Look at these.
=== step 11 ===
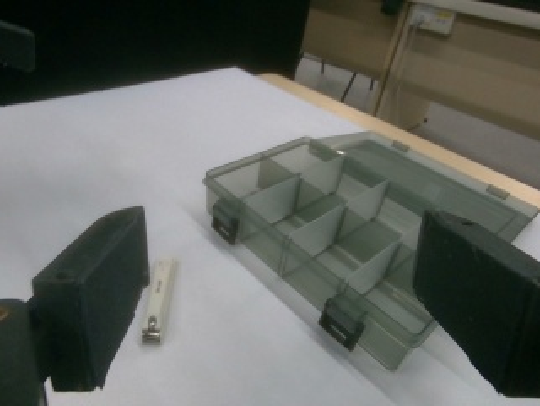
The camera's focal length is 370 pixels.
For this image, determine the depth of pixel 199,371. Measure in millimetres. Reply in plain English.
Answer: 207 millimeters, roughly.
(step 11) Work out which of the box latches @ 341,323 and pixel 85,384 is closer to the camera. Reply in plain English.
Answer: That's pixel 85,384.
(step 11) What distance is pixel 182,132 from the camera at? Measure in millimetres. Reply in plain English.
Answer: Depth: 434 millimeters.
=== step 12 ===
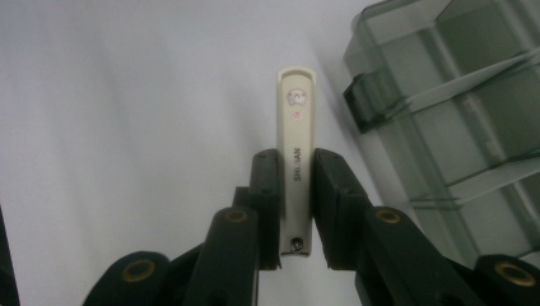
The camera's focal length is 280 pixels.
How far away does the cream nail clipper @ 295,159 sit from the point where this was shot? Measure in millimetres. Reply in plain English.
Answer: Estimated at 86 millimeters.
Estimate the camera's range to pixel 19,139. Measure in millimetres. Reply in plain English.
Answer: About 160 millimeters.
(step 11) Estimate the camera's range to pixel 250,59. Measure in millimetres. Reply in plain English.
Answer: 1249 millimeters, roughly.
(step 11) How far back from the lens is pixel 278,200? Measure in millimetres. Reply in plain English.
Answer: About 304 millimeters from the camera.
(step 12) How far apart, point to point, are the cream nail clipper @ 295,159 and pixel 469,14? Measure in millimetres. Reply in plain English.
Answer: It's about 135 millimeters.
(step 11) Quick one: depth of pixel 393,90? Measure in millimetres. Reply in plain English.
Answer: About 1671 millimeters.
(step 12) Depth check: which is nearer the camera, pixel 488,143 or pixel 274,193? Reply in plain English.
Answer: Pixel 274,193 is in front.
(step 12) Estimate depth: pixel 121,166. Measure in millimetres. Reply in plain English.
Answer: Approximately 157 millimeters.
